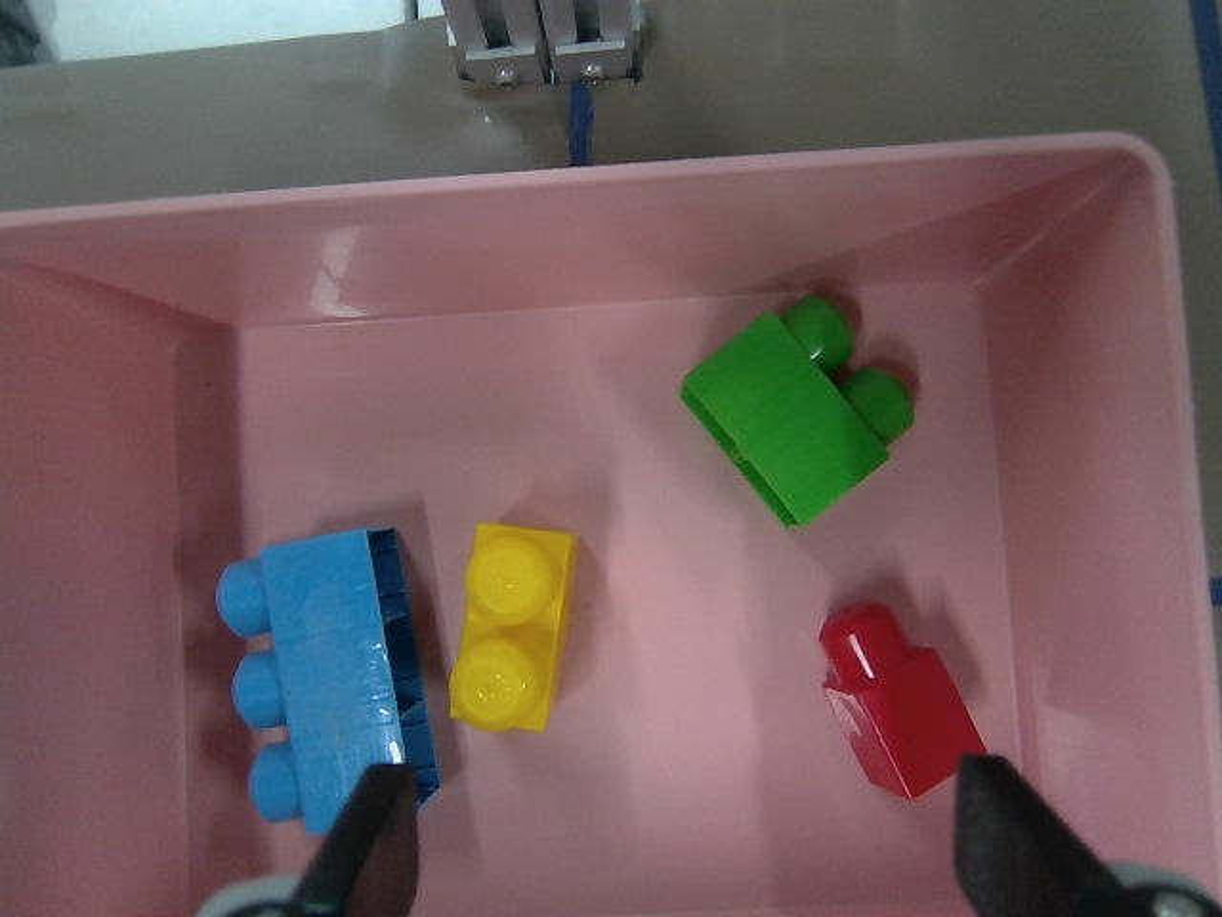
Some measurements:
Is the blue block at (337,679) positioned on the right or on the left of the red block at (898,705), as seen in the image?
left
For a robot that picked up the yellow block at (520,572), which way would it carry it to reach the red block at (898,705), left or right in the frame?
right
Is the yellow block at (520,572) too wide relative to a 5 centimeters gripper opening? Reply YES or NO.
NO
